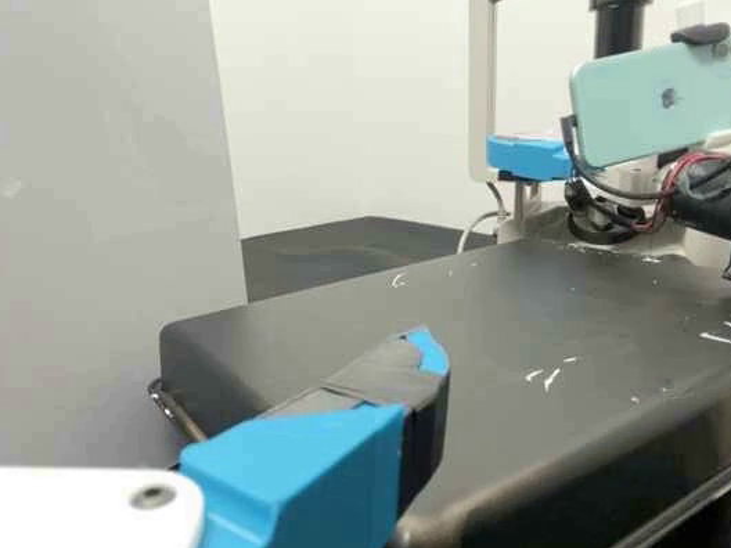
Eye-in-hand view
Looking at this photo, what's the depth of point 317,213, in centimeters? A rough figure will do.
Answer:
132
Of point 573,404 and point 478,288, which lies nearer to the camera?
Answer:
point 573,404
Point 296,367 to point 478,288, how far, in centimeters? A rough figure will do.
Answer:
15
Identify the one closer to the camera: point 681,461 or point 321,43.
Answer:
point 681,461
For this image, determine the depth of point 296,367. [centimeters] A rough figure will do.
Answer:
29
